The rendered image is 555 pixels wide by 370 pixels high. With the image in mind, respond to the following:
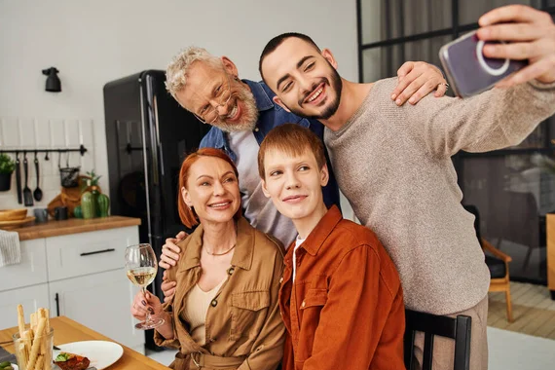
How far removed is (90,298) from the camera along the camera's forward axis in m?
3.13

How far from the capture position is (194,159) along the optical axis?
1736 mm

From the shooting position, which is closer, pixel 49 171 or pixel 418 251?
pixel 418 251

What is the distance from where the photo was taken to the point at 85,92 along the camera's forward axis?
12.2ft

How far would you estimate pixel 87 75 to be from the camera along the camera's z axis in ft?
12.2

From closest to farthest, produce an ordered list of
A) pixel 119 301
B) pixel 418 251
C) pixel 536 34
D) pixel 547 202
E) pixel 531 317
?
pixel 536 34 < pixel 418 251 < pixel 119 301 < pixel 531 317 < pixel 547 202

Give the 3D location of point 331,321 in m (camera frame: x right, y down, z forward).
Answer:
(0.14, 0.34, 1.24)

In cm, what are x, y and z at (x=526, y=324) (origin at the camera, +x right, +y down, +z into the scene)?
(193, 108, 383)

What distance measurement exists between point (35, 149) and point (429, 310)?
3.07 m

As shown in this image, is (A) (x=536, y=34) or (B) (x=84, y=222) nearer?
(A) (x=536, y=34)

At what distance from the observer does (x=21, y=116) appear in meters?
3.45

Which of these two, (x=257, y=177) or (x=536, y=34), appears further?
(x=257, y=177)

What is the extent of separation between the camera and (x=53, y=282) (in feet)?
9.78

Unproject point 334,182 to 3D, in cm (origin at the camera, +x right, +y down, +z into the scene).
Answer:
(19, -1, 170)

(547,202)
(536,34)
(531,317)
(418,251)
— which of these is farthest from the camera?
(547,202)

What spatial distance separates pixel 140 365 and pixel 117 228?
79.2 inches

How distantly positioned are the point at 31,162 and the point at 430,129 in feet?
10.1

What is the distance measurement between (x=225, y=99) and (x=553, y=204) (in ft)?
13.1

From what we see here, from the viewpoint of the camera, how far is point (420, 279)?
1384mm

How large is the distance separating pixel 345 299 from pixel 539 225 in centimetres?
425

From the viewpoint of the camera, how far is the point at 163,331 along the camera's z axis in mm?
1688

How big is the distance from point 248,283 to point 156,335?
397 mm

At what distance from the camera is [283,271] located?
5.30 feet
